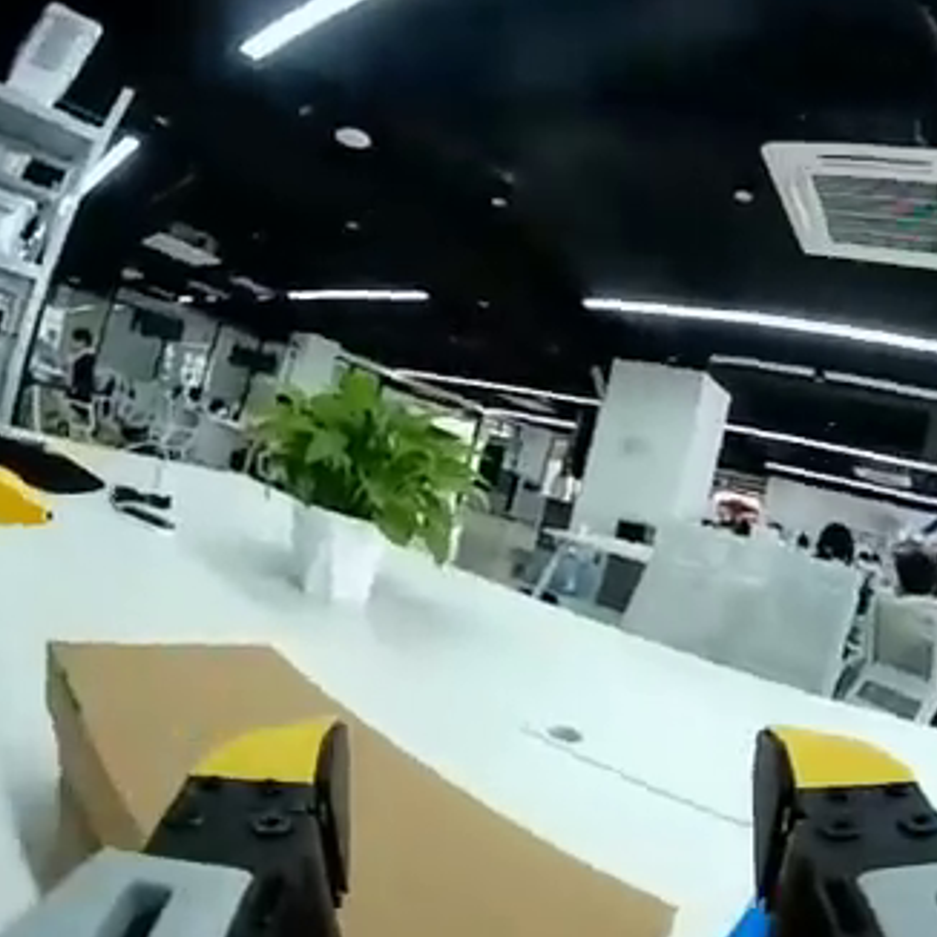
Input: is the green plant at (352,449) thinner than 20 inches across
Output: Yes
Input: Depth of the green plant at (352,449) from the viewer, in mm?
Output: 817 millimetres
